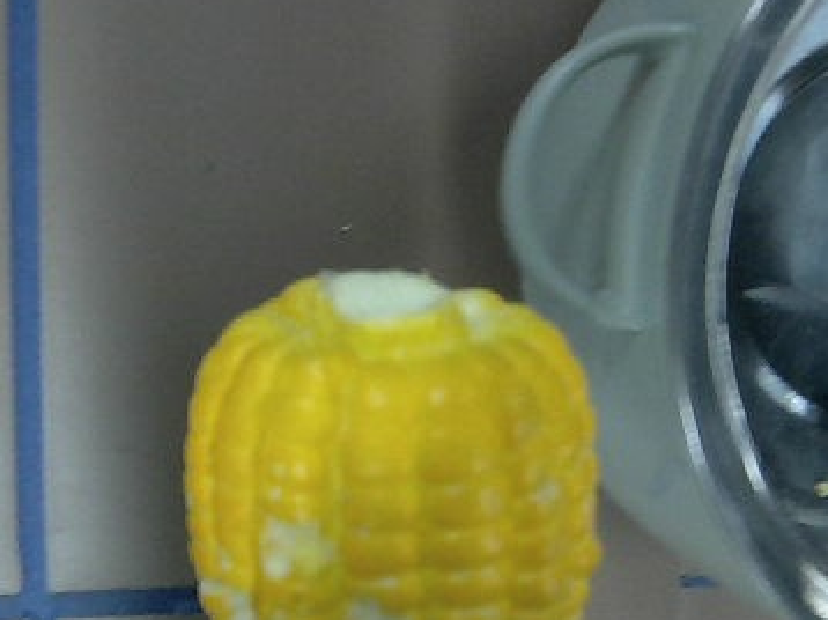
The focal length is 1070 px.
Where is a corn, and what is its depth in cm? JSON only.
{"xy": [392, 452], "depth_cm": 10.8}
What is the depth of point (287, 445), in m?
0.111
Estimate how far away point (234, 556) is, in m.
0.114
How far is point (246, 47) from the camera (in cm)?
37.1
